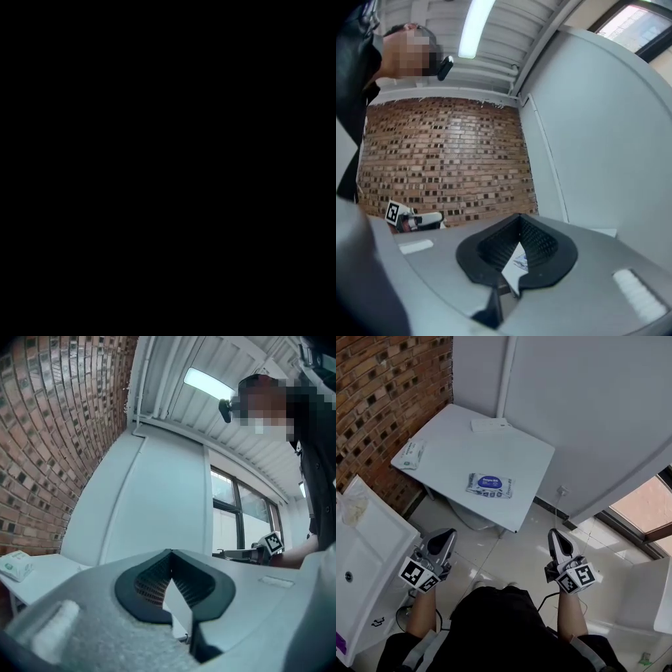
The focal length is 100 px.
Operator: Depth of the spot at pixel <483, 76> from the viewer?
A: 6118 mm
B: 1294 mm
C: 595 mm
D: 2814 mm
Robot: B
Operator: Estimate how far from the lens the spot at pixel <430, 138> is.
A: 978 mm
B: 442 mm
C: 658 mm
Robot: A
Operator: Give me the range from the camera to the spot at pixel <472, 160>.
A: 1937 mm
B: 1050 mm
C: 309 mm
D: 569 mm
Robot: B
